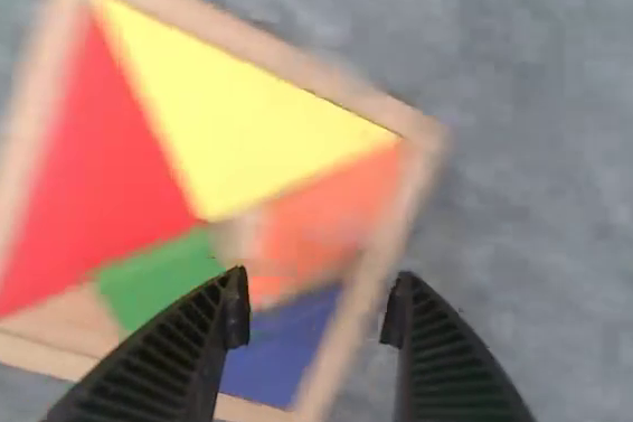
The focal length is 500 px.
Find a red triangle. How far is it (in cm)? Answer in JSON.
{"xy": [106, 198], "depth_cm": 15.5}
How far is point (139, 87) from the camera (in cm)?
14.8
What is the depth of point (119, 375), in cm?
9.1
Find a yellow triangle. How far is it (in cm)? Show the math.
Position in the image: (243, 132)
Edge pixels: (186, 190), (247, 63)
Size in the image = √((247 - 186)² + (190 - 63)²) = 141 px
Physical size ≈ 4.4 cm
Distance from the camera = focal length · physical size / size in the image = 500 · 4.4 / 141 = 15.6 cm
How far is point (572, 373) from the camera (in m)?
0.213
